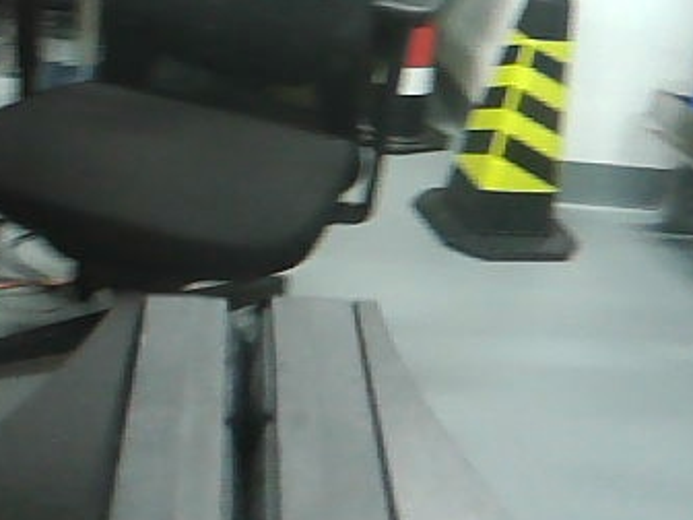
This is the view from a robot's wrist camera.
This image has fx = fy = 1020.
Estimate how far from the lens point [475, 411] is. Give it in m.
~1.718 metres
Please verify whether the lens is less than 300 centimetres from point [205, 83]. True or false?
true
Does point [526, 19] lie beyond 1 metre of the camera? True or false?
true
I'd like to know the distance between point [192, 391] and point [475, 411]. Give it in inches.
~64.9 inches
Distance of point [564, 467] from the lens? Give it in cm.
~163.2 centimetres
